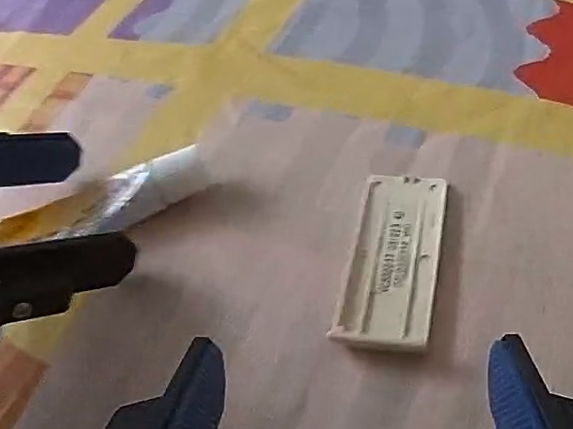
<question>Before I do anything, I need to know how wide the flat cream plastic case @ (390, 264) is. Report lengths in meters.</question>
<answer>0.024 meters</answer>
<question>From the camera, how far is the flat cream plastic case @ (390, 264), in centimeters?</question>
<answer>15.8 centimeters</answer>
